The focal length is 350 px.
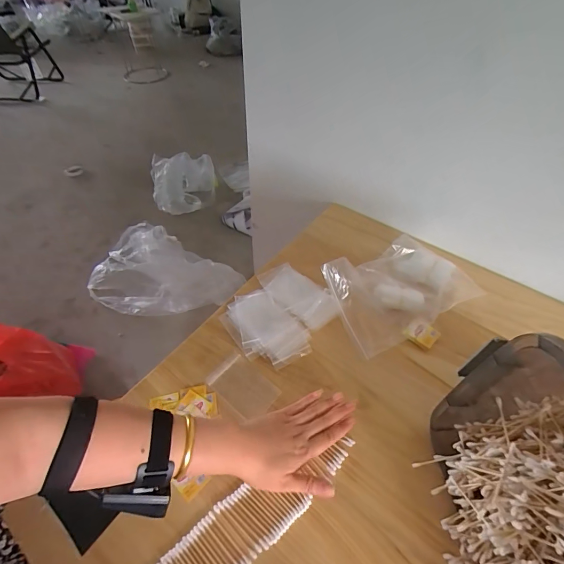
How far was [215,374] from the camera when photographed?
21.47 inches

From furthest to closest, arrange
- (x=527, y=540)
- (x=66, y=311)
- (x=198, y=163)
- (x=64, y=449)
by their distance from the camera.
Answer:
(x=198, y=163) → (x=66, y=311) → (x=527, y=540) → (x=64, y=449)

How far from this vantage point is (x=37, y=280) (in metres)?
1.33

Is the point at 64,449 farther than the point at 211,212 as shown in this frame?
No

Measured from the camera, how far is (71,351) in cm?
107.4

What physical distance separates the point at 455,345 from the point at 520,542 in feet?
0.88

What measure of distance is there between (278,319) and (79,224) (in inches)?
53.68

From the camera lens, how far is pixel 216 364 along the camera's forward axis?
559mm

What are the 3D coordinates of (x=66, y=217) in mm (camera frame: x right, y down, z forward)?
(-975, -290, 1551)

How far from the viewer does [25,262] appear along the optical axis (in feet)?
4.56

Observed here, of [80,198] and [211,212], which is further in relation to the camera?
[80,198]

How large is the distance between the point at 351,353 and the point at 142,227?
91.2 cm

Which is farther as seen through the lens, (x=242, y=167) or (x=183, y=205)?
(x=242, y=167)

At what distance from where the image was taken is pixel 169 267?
3.824 ft

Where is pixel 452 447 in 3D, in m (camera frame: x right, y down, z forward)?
(0.216, 0.211, 0.460)

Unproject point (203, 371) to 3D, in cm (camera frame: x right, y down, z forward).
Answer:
(-12.6, 14.2, 55.7)

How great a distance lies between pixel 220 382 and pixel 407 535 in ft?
0.99

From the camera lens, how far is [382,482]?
45.8 cm

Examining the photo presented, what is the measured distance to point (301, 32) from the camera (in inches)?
27.25

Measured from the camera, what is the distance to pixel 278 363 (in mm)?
550

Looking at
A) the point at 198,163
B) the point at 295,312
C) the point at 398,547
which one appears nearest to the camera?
the point at 398,547

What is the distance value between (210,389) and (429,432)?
31.1 cm

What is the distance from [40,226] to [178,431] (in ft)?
5.20
